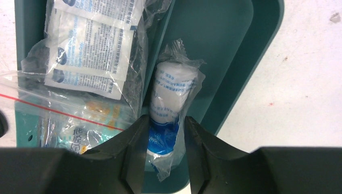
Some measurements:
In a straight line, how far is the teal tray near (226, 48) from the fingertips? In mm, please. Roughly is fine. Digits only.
79
